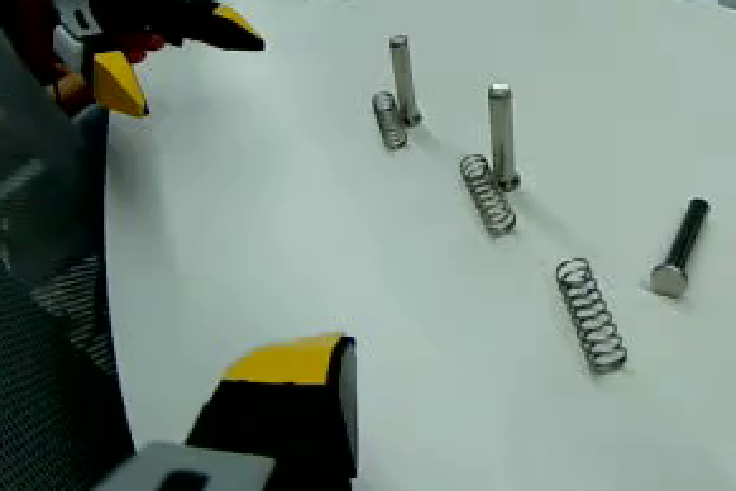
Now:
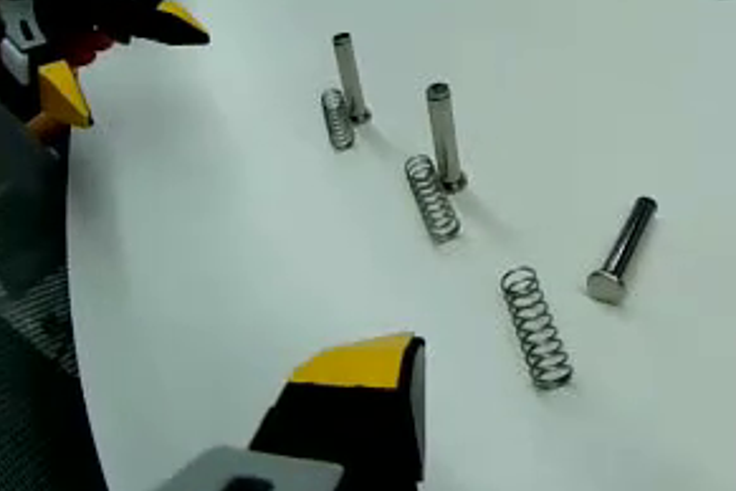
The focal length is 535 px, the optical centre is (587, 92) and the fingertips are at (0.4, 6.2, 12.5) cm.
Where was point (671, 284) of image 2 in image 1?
[727, 280]
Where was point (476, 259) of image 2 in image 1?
[532, 252]
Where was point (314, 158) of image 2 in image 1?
[367, 156]
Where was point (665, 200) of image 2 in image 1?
[713, 202]
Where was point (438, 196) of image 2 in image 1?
[494, 193]
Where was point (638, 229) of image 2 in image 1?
[693, 228]
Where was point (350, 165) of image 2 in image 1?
[403, 164]
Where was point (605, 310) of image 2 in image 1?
[664, 302]
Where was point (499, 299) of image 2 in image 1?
[554, 289]
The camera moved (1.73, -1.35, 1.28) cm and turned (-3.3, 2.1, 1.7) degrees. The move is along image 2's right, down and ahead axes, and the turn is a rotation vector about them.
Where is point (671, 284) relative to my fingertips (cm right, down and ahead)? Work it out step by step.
Match in image 1: (727, 280)
Lens distortion: noticeable, but triangulation still works here
Without the rotation = (727, 280) rotated by (3.3, -2.1, -1.7) degrees = (709, 241)
Parallax in y = 241 - 284 = -43 px
Pixels from centre = 241 - 92 = 149 px
Depth = (focal length * move down - pixels from centre * move ahead) / parallax = (535 * (-1.35) - 149 * 1.28) / (-43) = (-722.25 - 190.72) / (-43) = -912.97 / (-43) = 21.2 cm
Right of the camera ~ 3.5 cm
Down from the camera ~ 8.0 cm
From the fingertips = (right, down, depth) - fingertips = (3.5, 8.0, 21.2) - (0.4, 6.2, 12.5) = (3.1, 1.8, 8.7) cm
Is that point where the fingertips would close? no
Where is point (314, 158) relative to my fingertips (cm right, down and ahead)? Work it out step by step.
Match in image 1: (367, 156)
Lens distortion: too large to triangulate
Depth by eye ~ 28.0 cm
Right of the camera ~ -15.8 cm
Down from the camera ~ 3.8 cm
From the fingertips = (right, down, depth) - fingertips = (-15.8, 3.8, 28.0) - (0.4, 6.2, 12.5) = (-16.2, -2.4, 15.5) cm
Is that point where the fingertips would close? no
